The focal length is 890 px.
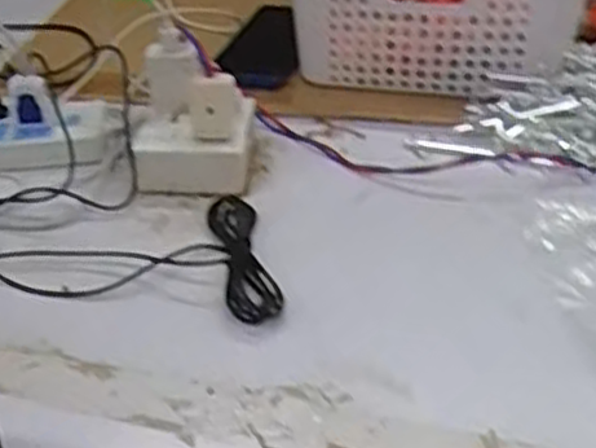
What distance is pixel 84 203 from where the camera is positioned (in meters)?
0.672

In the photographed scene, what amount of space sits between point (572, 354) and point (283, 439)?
0.180 meters

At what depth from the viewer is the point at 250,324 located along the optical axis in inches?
22.62

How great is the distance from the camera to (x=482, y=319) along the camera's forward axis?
0.568 metres

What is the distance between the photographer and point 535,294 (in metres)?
0.592

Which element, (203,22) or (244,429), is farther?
(203,22)

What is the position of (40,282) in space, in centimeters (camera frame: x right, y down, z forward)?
(-18.0, 4.2, 60.8)

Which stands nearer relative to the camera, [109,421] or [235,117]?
[109,421]

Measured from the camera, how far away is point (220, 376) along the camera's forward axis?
0.540 metres

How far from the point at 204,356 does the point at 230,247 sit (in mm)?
103

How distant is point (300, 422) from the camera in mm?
511

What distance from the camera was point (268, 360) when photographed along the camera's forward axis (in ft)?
1.813

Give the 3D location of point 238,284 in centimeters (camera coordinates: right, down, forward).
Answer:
(-4.0, 4.0, 59.6)

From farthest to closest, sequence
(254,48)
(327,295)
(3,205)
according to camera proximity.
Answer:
(254,48)
(3,205)
(327,295)

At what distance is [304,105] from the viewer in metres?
0.845

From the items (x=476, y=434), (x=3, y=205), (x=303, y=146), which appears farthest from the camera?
(x=303, y=146)

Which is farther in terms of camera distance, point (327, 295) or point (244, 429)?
point (327, 295)

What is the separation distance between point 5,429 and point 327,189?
31.0 centimetres

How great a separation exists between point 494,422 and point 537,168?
0.266 metres

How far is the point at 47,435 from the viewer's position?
0.497 meters

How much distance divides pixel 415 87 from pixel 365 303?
0.309m

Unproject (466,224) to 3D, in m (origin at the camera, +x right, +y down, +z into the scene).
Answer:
(0.117, 0.001, 0.655)

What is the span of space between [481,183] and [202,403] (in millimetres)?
292
